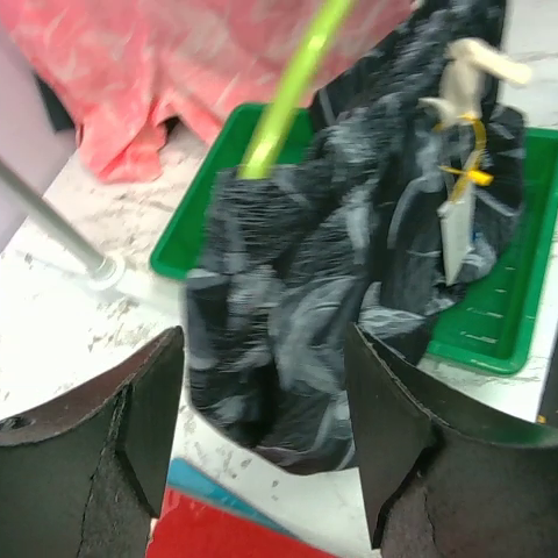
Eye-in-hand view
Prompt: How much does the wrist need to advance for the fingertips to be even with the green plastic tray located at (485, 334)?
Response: 15 centimetres.

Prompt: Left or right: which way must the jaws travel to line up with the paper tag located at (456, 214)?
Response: Right.

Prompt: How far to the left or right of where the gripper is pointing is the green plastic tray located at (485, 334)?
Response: 20 centimetres right.

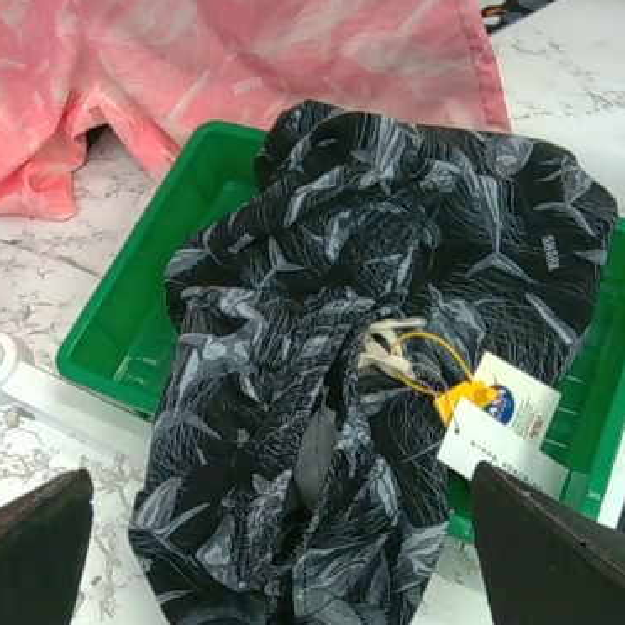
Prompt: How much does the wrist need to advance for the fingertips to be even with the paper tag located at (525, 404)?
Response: 19 centimetres.

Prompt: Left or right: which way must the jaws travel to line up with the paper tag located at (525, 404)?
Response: Right.

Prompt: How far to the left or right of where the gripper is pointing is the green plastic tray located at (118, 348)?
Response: 13 centimetres left.

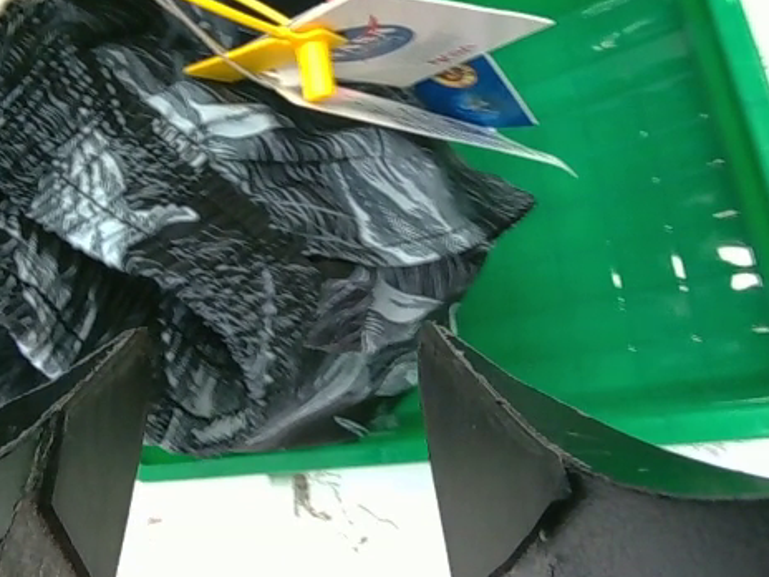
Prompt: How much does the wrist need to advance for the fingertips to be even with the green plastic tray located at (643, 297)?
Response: 10 centimetres.

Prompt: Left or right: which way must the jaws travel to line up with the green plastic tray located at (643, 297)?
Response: Right.

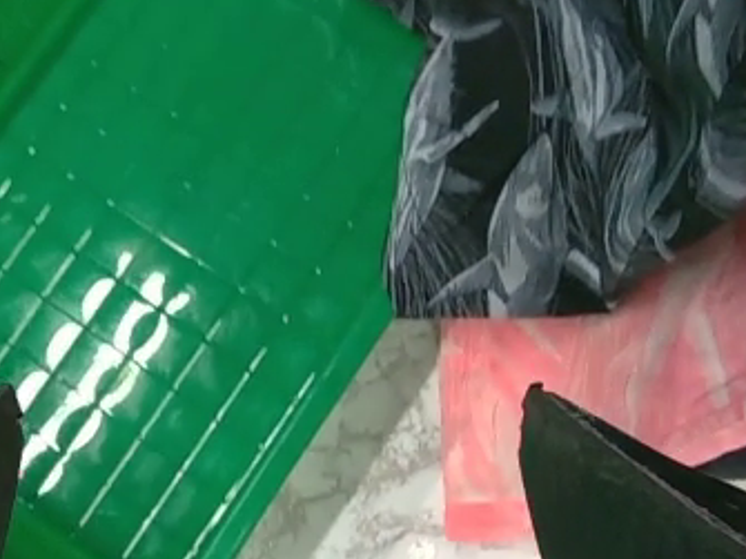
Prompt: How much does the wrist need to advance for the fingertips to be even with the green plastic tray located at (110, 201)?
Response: 23 centimetres.

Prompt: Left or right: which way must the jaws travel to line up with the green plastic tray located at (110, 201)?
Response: Left.

